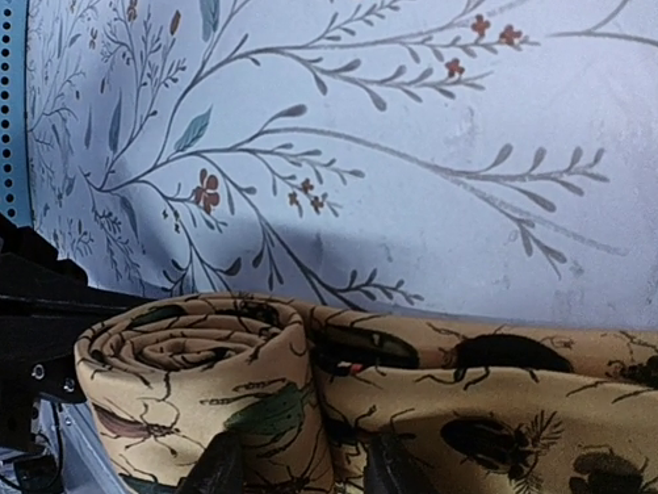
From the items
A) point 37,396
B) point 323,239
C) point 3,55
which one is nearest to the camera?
point 323,239

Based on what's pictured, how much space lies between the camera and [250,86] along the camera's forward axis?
122 mm

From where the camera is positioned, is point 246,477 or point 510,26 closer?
point 510,26

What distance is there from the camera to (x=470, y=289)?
0.285 feet

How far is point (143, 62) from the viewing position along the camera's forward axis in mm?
166

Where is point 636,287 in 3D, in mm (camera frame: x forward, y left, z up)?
(64, -52, -8)

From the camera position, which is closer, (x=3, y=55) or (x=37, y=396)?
(x=37, y=396)

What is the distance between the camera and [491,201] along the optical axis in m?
0.081

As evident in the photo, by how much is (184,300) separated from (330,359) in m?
0.047

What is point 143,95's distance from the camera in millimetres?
170

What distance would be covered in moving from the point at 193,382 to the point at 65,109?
0.259 m

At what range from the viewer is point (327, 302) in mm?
115

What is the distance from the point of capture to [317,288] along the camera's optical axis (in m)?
0.117

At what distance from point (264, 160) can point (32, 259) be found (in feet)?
0.491

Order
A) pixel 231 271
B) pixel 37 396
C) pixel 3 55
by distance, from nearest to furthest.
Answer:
pixel 231 271, pixel 37 396, pixel 3 55

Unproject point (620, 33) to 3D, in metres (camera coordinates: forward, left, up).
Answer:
(0.058, -0.049, 0.034)

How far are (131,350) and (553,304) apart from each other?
0.310 ft

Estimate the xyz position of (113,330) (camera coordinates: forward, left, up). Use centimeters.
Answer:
(11.1, 5.8, -2.3)

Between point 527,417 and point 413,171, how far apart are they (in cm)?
5.4

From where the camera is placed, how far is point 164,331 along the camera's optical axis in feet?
0.364

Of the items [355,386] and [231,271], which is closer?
[355,386]

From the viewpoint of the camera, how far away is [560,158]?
2.77 inches

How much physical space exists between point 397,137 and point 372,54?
0.020 metres
